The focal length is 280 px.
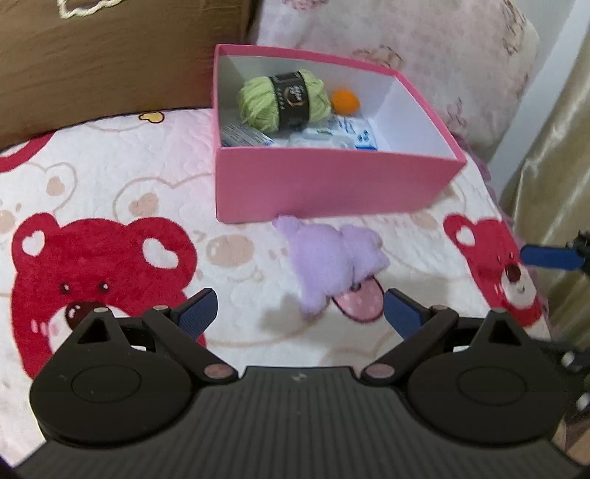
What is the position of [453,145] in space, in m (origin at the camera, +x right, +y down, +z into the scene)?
(0.201, -0.113, 0.305)

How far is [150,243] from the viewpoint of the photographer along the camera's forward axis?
256mm

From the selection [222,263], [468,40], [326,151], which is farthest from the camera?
[468,40]

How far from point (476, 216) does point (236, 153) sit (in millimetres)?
401

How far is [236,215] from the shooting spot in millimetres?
278

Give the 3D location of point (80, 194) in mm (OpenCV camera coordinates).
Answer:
(-259, -46, 253)

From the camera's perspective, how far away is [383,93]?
0.41m

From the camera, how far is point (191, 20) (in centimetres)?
24.9

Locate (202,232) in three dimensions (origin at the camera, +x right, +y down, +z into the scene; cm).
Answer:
(-10.1, -0.1, 28.0)

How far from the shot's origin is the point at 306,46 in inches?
13.13

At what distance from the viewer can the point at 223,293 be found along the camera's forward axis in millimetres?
256

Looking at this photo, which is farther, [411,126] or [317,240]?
[411,126]

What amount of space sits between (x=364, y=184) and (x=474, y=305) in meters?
0.23

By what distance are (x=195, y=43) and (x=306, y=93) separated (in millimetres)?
164

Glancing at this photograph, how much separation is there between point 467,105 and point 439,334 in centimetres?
56.2

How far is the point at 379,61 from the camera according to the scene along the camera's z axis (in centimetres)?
36.9

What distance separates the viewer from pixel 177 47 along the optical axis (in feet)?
0.89

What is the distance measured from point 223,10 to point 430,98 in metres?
0.39

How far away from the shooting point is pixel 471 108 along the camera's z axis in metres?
0.45

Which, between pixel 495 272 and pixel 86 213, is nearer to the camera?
pixel 86 213

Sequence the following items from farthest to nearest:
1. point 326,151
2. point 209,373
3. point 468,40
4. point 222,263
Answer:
point 468,40
point 222,263
point 326,151
point 209,373

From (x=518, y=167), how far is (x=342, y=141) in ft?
2.55

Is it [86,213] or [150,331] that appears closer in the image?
[150,331]
